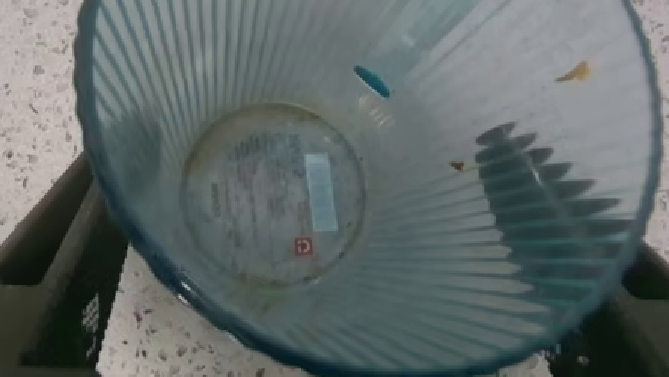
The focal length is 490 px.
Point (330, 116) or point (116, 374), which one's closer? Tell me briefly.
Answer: Looks like point (116, 374).
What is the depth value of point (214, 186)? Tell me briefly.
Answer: Looks like 15.9 cm.
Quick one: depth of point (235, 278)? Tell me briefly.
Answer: Around 15.6 cm.
